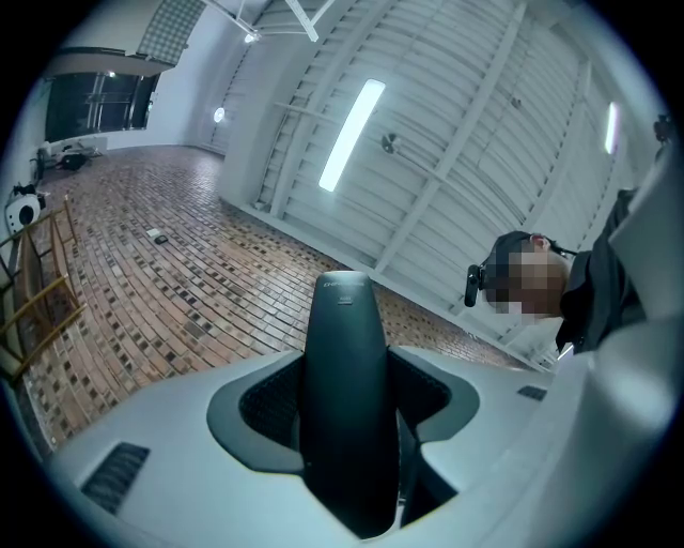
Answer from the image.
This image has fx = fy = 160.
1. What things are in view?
A person wearing a head-mounted device, a wooden-framed piece of furniture, ceiling lights, a patterned floor, and a grey and black device up close.
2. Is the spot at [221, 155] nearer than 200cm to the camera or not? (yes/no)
No
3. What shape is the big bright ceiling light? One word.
Rectangular
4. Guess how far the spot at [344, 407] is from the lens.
About 7.6cm
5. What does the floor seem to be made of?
Brick or brick-like tiles
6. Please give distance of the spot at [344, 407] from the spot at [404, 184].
About 206.5cm
